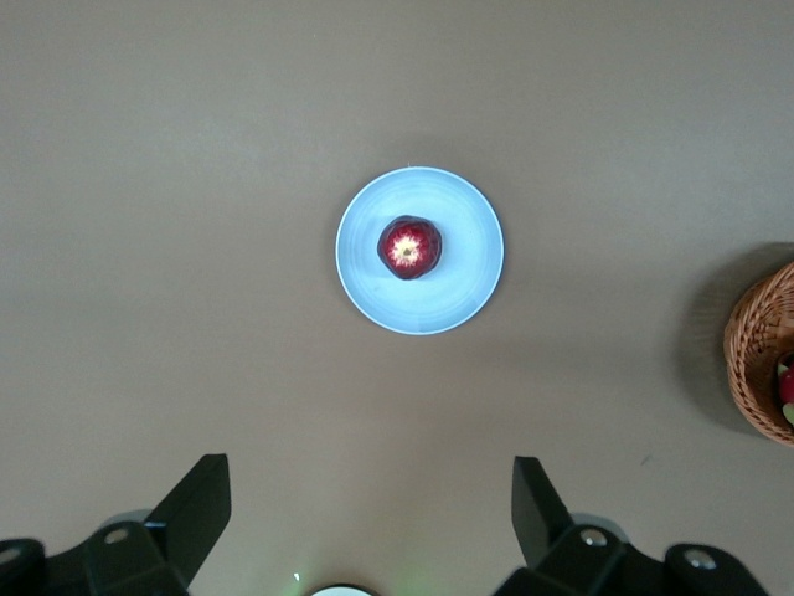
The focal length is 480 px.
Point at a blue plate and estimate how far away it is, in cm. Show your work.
Pixel: (428, 304)
Endpoints: (336, 250), (503, 250)
Size in the image = 503 - 336 = 167 px
Physical size: about 19.8 cm
Depth = focal length * physical size / size in the image = 480 * 19.8 / 167 = 56.9 cm
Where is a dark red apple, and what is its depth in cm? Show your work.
Pixel: (410, 245)
Endpoints: (388, 268), (432, 224)
Size in the image = sqrt((432 - 388)^2 + (268 - 224)^2) = 62 px
Physical size: about 6.8 cm
Depth = focal length * physical size / size in the image = 480 * 6.8 / 62 = 52.6 cm
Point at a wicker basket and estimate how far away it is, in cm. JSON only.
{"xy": [759, 332], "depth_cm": 56.9}
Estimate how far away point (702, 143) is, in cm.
55.7
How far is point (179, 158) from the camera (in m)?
0.583
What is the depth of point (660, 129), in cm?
55.5
